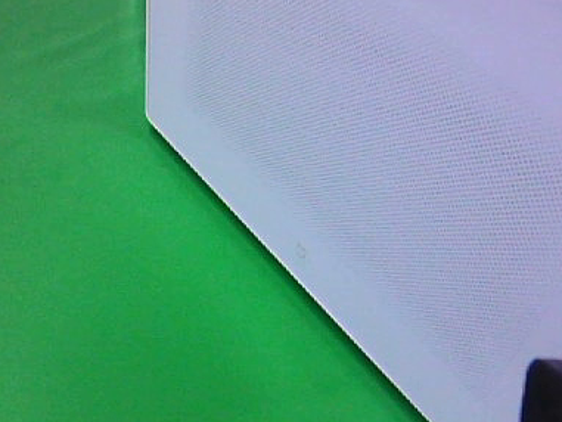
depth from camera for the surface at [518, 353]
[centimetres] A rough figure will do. roughly 30 centimetres
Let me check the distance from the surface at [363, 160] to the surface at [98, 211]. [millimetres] roughly 204 millimetres
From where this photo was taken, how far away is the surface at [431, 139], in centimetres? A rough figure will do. roughly 29 centimetres
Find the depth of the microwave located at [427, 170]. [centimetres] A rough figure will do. roughly 30 centimetres
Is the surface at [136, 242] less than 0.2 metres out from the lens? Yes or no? no
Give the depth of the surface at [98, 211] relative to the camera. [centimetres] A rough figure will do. roughly 46 centimetres
